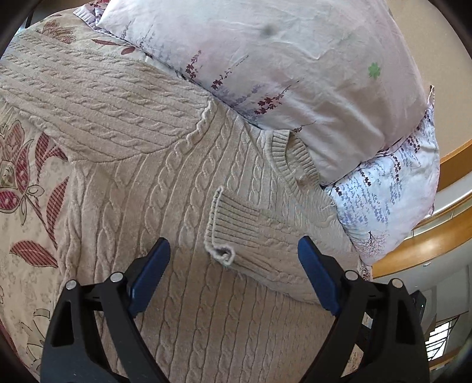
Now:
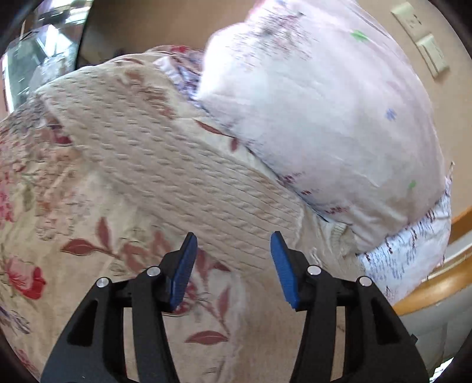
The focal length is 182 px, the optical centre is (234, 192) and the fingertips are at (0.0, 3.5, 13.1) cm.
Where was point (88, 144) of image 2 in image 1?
out of view
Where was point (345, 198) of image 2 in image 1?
[269, 79]
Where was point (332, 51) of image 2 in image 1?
out of view
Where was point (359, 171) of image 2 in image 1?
[279, 36]
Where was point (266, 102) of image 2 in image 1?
out of view
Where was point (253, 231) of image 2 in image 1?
[114, 113]
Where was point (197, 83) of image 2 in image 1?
[102, 13]
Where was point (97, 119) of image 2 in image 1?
out of view
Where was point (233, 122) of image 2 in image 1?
[126, 29]
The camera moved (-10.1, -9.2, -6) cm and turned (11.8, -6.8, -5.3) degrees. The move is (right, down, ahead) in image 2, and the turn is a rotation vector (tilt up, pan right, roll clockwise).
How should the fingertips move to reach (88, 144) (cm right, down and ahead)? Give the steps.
In image 1: out of view, so can't triangulate
Estimated depth ≈ 12.4 cm
Right of the camera ≈ -13.6 cm
Down from the camera ≈ -4.4 cm
From the fingertips = (right, down, depth) - fingertips = (-13.6, -4.4, 12.4) - (0.0, 3.5, 13.1) = (-13.6, -7.9, -0.7) cm
Would closing now pinch that exact spot? no
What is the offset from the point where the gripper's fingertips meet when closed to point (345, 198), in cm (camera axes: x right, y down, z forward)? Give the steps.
In image 1: (269, 79)
Lens distortion: too large to triangulate
Estimated depth ≈ 24.8 cm
Right of the camera ≈ 17.3 cm
Down from the camera ≈ 0.9 cm
From the fingertips = (right, down, depth) - fingertips = (17.3, 0.9, 24.8) - (0.0, 3.5, 13.1) = (17.3, -2.6, 11.7) cm
Would closing now pinch that exact spot? no
